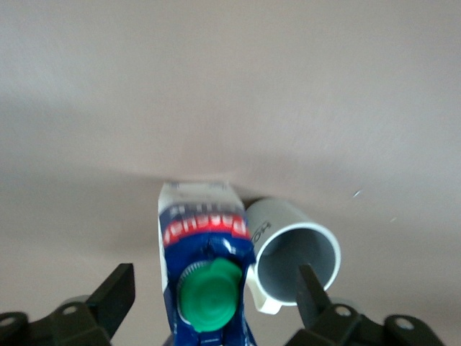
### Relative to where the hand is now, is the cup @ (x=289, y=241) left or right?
Right.

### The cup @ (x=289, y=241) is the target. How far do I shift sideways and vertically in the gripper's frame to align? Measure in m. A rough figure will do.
Right 0.08 metres, down 0.03 metres.

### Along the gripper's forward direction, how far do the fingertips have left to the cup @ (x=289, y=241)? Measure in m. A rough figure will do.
About 0.17 metres.

